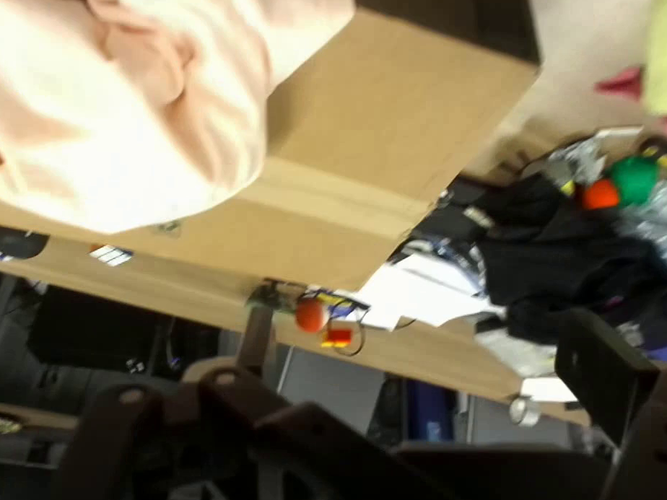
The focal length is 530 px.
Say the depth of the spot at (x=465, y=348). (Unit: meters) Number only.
1.457

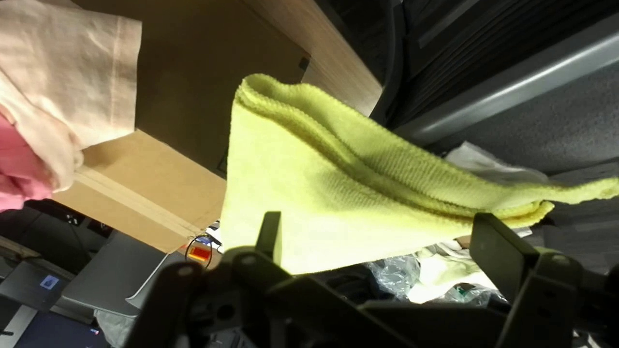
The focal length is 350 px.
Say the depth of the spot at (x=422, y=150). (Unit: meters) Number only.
0.144

